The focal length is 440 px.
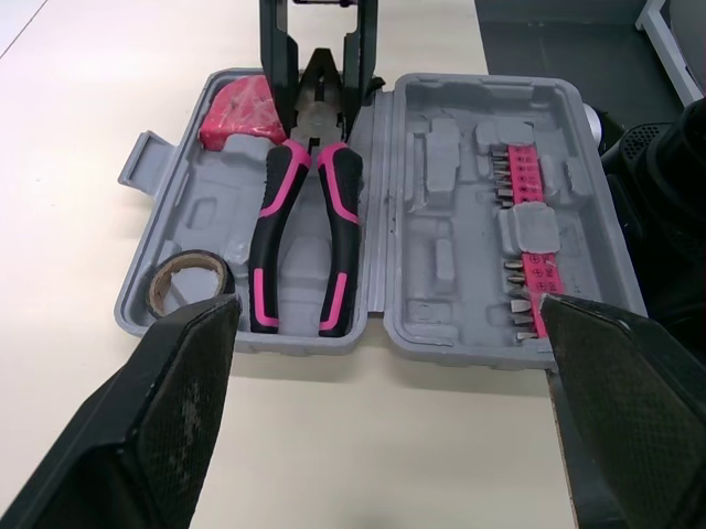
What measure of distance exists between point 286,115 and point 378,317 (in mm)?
114

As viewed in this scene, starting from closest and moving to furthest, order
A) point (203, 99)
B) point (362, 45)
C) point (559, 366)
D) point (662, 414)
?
point (662, 414), point (559, 366), point (362, 45), point (203, 99)

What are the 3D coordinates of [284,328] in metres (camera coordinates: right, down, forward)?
(-0.035, 0.030, 0.210)

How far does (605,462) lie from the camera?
0.249 feet

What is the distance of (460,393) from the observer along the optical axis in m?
0.193

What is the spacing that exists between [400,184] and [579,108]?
5.25 inches

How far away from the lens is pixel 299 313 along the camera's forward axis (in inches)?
8.32

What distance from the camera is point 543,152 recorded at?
0.263 m

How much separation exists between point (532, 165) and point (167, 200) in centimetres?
20.7

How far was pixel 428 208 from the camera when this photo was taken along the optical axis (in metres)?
0.240

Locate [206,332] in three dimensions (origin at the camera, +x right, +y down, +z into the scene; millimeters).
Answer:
(-27, 12, 79)

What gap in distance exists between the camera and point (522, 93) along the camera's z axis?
0.286m

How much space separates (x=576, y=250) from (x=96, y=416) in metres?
0.235

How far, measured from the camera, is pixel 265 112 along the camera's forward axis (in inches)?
10.59

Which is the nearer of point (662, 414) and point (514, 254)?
point (662, 414)

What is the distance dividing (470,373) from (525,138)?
14.9 cm

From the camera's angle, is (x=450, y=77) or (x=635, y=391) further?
(x=450, y=77)

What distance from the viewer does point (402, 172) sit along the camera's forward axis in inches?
9.57

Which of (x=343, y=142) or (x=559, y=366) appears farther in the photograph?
(x=343, y=142)

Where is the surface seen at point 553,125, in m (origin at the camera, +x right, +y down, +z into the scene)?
(0.127, -0.091, 0.279)

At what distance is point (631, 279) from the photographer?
0.208 meters

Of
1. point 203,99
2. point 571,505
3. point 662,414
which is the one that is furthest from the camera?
point 203,99

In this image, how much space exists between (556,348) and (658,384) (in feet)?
0.105
